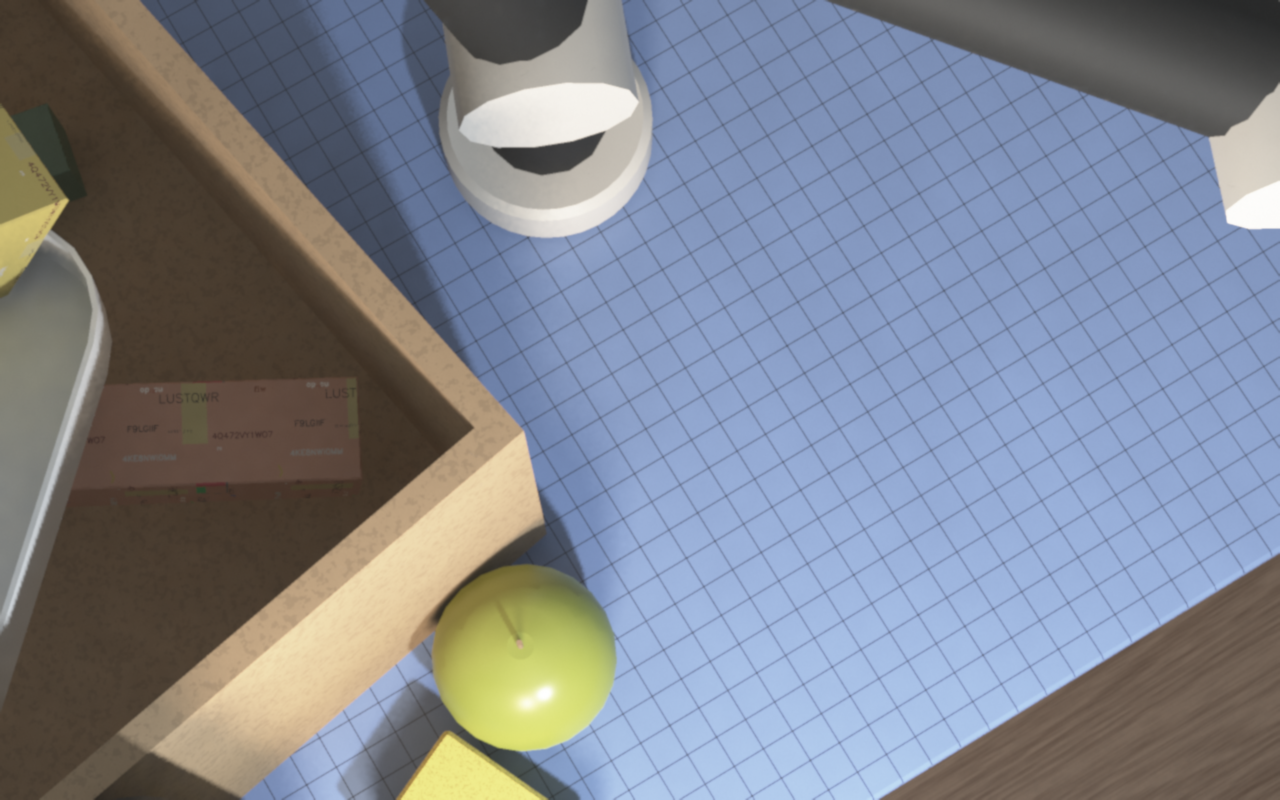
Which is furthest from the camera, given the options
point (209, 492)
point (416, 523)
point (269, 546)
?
point (269, 546)

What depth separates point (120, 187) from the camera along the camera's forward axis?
1249 millimetres

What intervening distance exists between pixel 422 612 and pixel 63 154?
269mm

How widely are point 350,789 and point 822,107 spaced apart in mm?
381

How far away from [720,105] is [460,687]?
0.308 metres

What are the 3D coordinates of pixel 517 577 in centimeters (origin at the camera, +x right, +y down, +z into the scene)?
(-5.2, 7.6, 114.8)

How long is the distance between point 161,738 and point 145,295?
12.48 inches

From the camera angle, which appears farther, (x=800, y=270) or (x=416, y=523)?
(x=800, y=270)

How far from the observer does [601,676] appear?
1.144 metres

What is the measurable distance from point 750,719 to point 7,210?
1.314ft

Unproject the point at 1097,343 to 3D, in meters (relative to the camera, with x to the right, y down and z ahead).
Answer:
(0.209, -0.026, 1.233)

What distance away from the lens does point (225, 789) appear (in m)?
1.144

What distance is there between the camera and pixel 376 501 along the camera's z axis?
121.5cm

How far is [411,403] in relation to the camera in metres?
1.150

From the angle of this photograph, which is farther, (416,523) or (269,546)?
(269,546)

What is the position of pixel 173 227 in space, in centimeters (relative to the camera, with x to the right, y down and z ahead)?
(-21.5, -8.0, 124.4)

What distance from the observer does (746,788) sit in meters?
1.189

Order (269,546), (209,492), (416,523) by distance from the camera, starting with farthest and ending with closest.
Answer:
1. (269,546)
2. (209,492)
3. (416,523)

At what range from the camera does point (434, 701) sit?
119.8 centimetres

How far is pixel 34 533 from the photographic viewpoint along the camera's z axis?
102.0 centimetres

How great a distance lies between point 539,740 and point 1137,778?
2.593 feet

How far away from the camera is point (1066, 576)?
47.59 inches

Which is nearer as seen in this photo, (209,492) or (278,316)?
(209,492)
